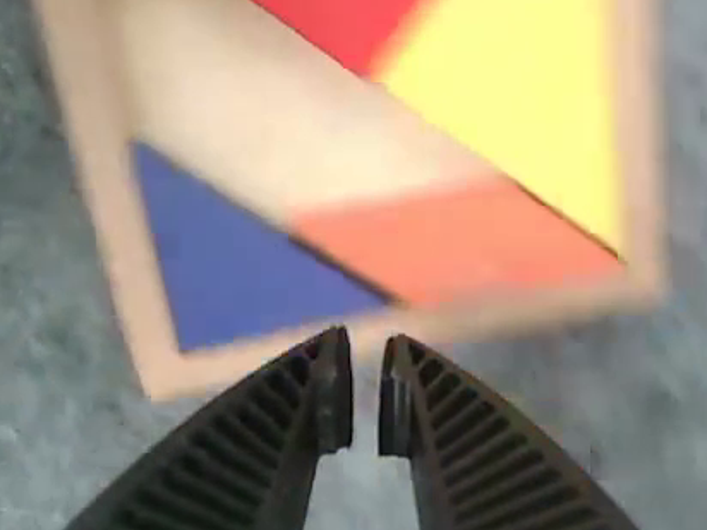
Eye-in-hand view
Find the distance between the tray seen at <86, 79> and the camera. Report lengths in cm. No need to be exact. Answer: The tray seen at <86, 79> has a depth from the camera of 16 cm.
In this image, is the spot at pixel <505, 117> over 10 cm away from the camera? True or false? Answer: True.
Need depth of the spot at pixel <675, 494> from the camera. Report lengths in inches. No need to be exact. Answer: Along the camera's viewing axis, the spot at pixel <675, 494> is 8 in out.
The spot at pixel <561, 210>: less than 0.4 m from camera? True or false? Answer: True.
